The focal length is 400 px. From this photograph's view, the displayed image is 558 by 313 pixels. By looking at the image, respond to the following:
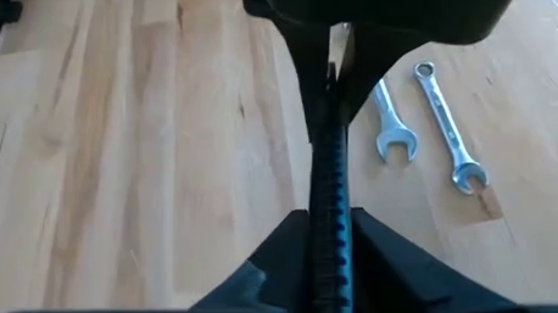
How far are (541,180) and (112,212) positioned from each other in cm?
29.8

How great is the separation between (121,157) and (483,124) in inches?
10.78

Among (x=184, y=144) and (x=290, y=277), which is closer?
(x=290, y=277)

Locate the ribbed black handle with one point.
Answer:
[329,186]

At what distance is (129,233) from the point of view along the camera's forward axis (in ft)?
0.917

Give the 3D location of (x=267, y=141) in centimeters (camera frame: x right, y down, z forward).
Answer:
(-0.8, -1.1, 29.8)

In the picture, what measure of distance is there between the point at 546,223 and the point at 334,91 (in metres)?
0.178

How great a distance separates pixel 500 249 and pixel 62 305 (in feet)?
0.928

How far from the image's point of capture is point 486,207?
0.250 meters

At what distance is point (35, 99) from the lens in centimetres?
35.6

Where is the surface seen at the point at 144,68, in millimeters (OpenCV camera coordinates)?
(-119, -78, 354)

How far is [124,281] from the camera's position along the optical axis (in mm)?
263

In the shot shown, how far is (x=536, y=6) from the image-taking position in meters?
0.323

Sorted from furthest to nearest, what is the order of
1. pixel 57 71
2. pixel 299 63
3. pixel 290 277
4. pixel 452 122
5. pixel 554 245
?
pixel 57 71, pixel 452 122, pixel 554 245, pixel 299 63, pixel 290 277

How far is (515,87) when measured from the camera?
0.949 feet

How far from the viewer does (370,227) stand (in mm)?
90

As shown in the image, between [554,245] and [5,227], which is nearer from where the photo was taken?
[554,245]

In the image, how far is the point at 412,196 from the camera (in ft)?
0.856
